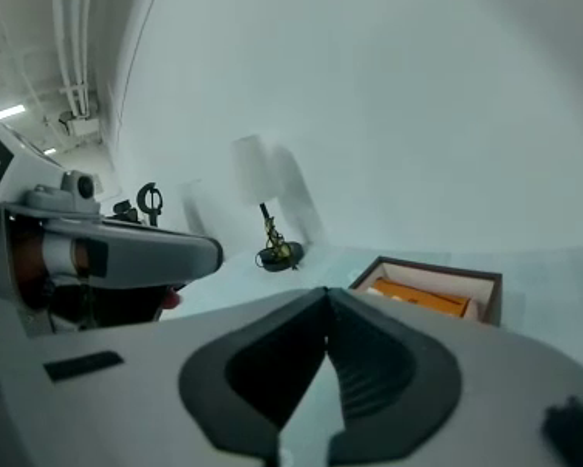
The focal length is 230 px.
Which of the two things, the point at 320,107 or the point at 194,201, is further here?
the point at 194,201

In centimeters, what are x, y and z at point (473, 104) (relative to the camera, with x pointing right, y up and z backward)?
(30.4, 20.1, -27.4)

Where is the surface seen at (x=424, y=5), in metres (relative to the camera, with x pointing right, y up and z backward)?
(0.217, 0.374, -0.229)

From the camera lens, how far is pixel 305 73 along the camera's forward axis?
1.529 feet

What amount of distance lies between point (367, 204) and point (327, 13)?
0.456 meters

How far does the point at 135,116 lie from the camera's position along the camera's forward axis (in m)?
1.719

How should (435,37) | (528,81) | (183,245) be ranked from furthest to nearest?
(435,37), (528,81), (183,245)

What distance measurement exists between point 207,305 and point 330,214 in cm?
42.6

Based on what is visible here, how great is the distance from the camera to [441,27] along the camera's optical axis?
235 mm

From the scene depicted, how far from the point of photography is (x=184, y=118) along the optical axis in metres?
1.015

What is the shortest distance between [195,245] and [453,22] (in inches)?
18.45

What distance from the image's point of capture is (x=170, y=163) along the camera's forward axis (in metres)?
1.425

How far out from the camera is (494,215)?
1.140 feet

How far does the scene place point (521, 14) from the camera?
0.141 meters

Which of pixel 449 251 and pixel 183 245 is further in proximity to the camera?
pixel 449 251

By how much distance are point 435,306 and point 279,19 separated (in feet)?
2.254

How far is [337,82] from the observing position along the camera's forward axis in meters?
0.426

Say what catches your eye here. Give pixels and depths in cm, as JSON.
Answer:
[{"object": "box", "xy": [430, 285], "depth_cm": 32.9}]
